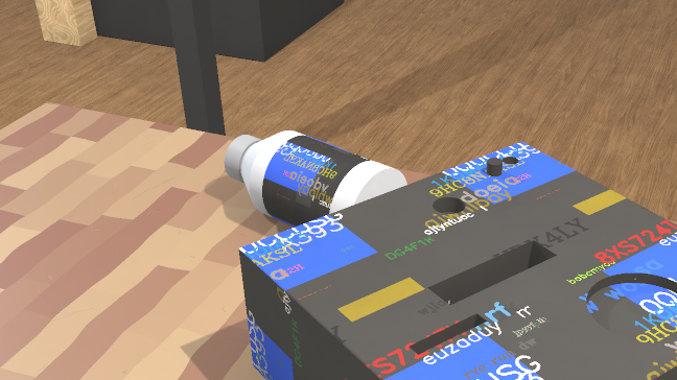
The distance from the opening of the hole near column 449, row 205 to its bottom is 0.01 m.
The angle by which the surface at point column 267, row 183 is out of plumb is 21°.
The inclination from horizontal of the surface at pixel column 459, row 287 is 90°.
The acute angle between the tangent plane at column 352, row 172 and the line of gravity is 74°.
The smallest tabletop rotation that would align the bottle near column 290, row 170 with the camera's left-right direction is 41°.
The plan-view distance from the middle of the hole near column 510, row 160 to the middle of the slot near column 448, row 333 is 0.15 m.
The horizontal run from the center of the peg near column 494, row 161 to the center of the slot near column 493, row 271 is 0.09 m.
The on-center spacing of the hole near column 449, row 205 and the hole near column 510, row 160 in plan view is 0.06 m.
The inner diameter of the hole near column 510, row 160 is 0.01 m.
